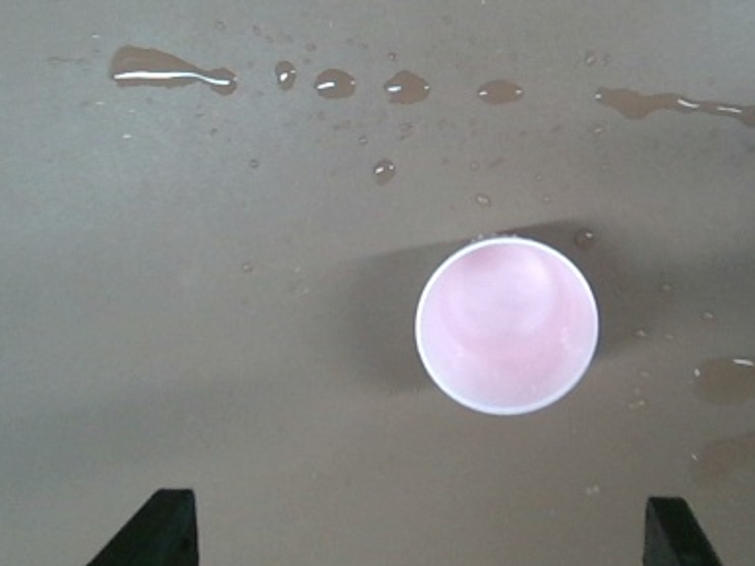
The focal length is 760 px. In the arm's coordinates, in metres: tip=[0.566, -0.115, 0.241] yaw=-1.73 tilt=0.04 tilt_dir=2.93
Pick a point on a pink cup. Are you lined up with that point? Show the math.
Pink cup: at (506, 315)
Going straight down, the gripper lands at: (451, 311)
Gap right in the image ≈ 0.029 m
Gap up in the image ≈ -0.002 m
Image right, in the arm's axes = (cos(yaw), sin(yaw)) = (cos(-1.73), sin(-1.73)) = (-0.159, -0.987)
Image up, in the arm's axes = (-sin(yaw), cos(yaw)) = (0.987, -0.159)
Move = gap right · image right + gap up · image up = 0.029 · (-0.159, -0.987) + (-0.002) · (0.987, -0.159) = (-0.007, -0.028) m
Target = tip + move = (0.566, -0.115) + (-0.007, -0.028) = (0.559, -0.143) m
Length of the move = √((-0.007)² + (-0.028)²) = 0.029 m
Lined up (within 0.02 m)? 0.029 ≥ 0.02, so no
